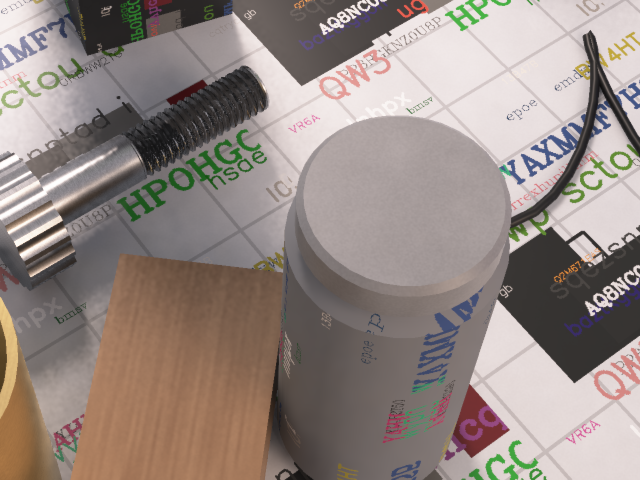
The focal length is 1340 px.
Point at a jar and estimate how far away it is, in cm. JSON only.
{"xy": [387, 296], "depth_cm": 34.2}
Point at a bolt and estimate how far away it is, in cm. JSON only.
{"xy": [110, 173], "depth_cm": 49.0}
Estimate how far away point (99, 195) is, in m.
0.490
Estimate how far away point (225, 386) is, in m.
0.438
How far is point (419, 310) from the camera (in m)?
0.348
